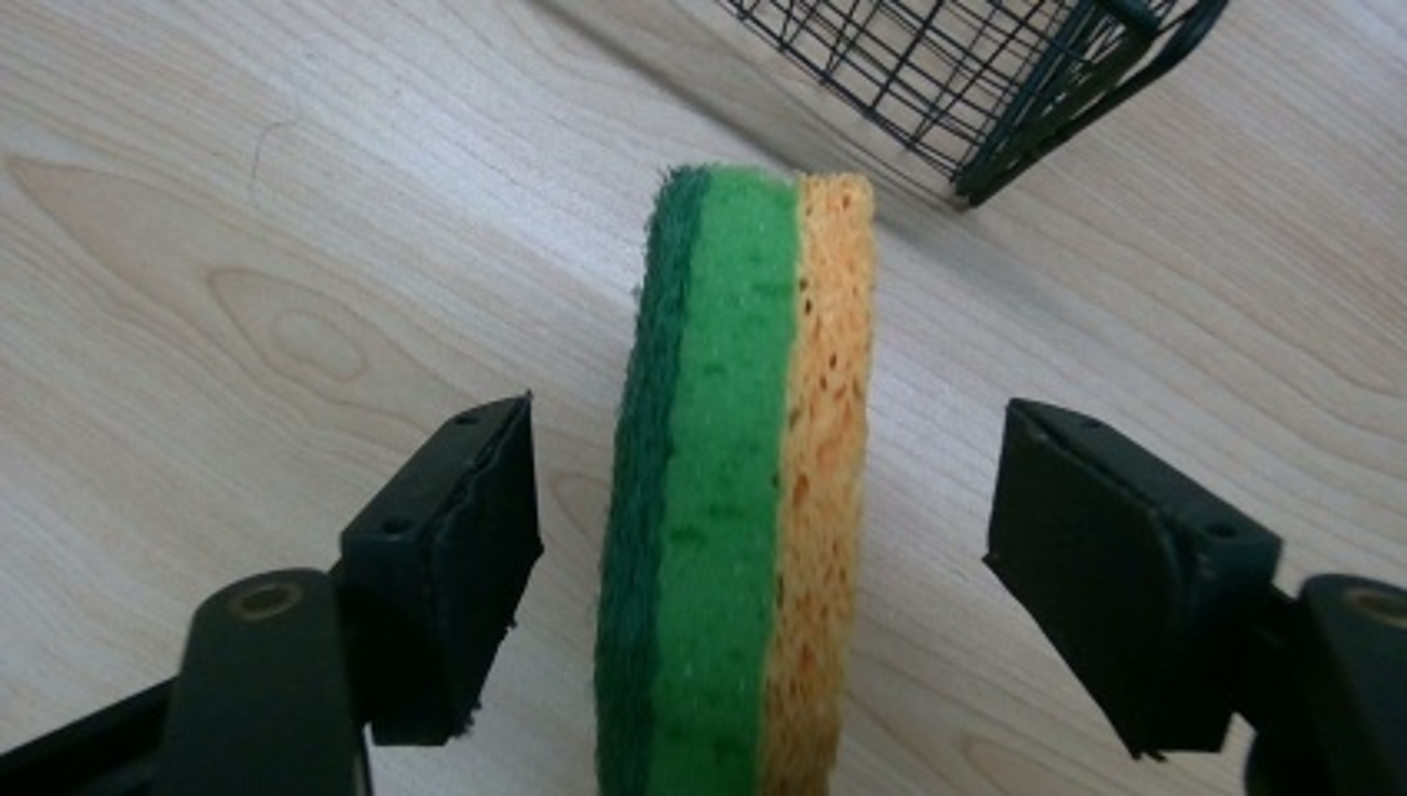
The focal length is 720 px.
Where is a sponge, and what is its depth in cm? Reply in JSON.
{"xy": [725, 618], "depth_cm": 7.5}
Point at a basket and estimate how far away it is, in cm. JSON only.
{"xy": [983, 77], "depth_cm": 18.0}
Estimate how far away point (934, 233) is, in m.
0.179
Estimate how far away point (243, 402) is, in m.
0.176
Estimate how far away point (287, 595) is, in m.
0.068
